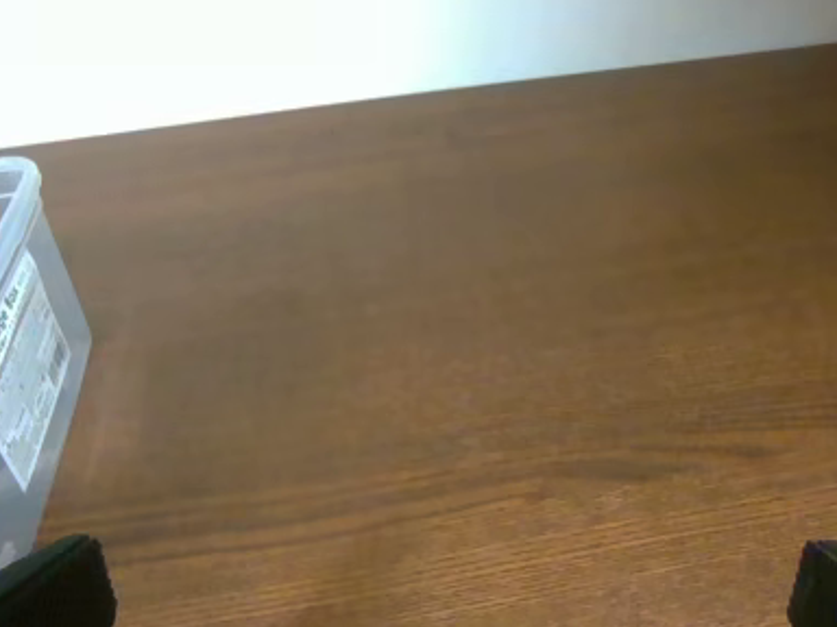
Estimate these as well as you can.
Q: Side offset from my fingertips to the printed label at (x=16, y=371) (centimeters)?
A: Roughly 16.5 centimeters left.
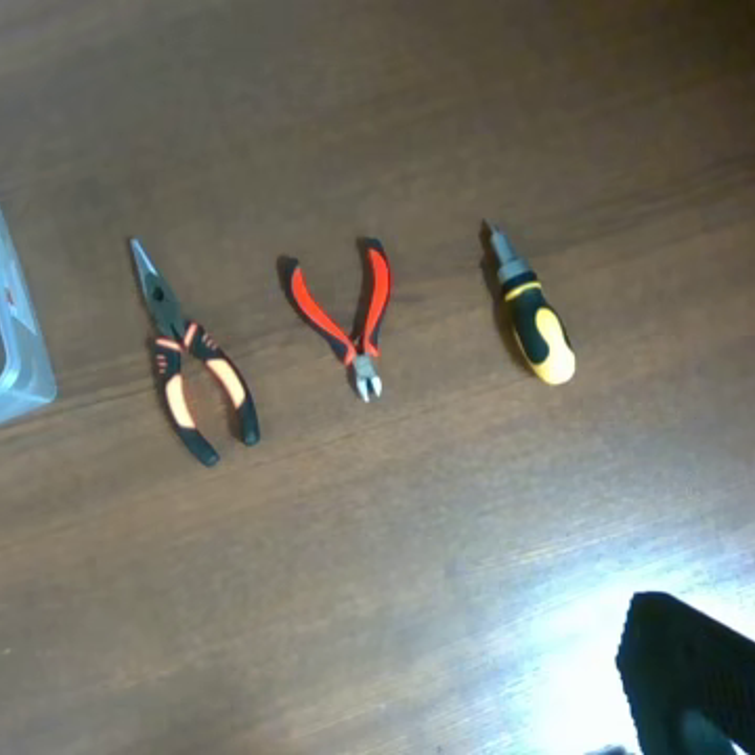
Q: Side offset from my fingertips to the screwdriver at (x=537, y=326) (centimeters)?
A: Roughly 15.9 centimeters right.
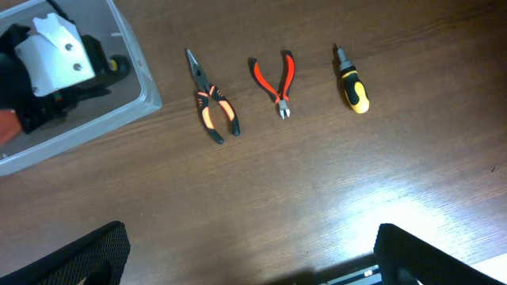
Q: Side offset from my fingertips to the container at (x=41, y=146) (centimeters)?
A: Roughly 28.1 centimeters left.
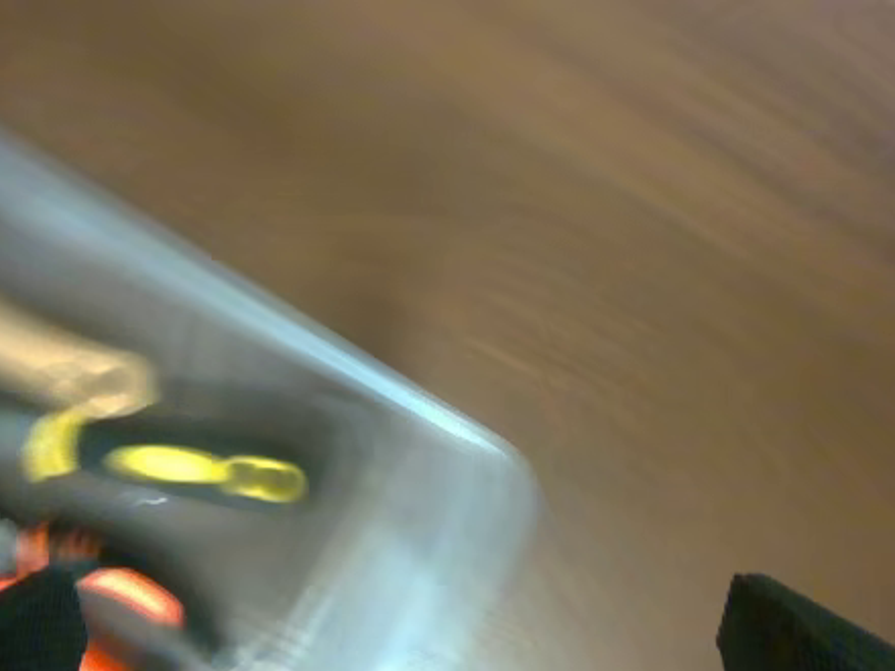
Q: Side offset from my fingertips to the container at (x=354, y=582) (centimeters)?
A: Roughly 2.1 centimeters left.
